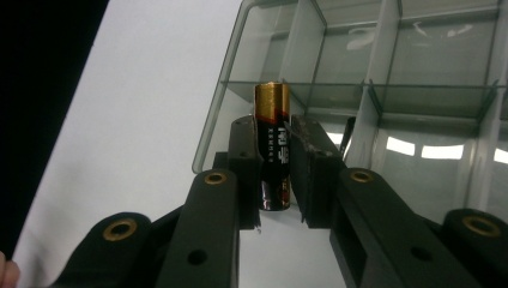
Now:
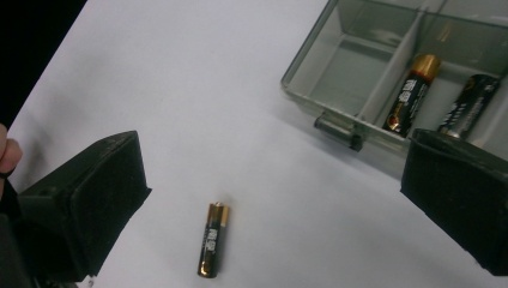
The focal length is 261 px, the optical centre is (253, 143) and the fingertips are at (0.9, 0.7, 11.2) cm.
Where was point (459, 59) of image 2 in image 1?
[338, 106]
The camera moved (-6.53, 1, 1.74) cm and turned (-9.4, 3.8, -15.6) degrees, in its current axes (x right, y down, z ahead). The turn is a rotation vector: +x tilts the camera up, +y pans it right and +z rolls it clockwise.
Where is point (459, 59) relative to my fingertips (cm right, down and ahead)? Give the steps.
Same point in image 1: (338, 106)
Lens distortion: small
Without the rotation = (338, 106) rotated by (9.4, -3.8, 15.6) degrees = (334, 85)
Parallax in x = 334 - 459 = -125 px
Pixels from centre = 334 - 253 = 81 px
Depth = (focal length · move right - pixels from centre · move ahead) / parallax = (261 · (-6.53) - 81 · 1.74) / (-125) = (-1704.33 - 140.94) / (-125) = -1845.27 / (-125) = 14.8 cm
Right of the camera = (x - centre x) · depth / focal length = (459 - 253) · 14.8 / 261 = 11.7 cm
Down from the camera = (y - centre y) · depth / focal length = (59 - 143) · 14.8 / 261 = -4.8 cm
Offset = (right, down, depth) - fingertips = (11.7, -4.8, 14.8) - (0.9, 0.7, 11.2) = (10.8, -5.5, 3.6) cm
Would the fingertips close on that exact spot? no
